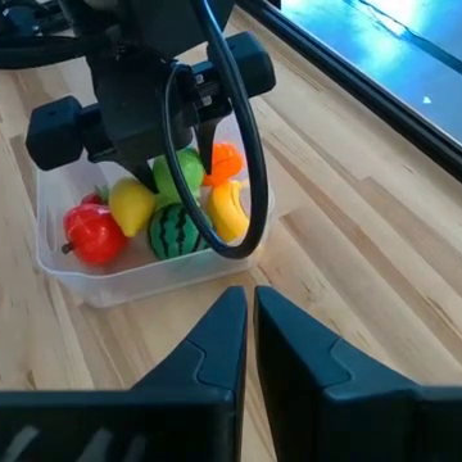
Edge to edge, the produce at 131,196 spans 2 inches.
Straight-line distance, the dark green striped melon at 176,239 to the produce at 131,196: 2 inches.
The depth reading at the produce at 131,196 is 15 inches.
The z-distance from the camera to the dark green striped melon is 14 inches.
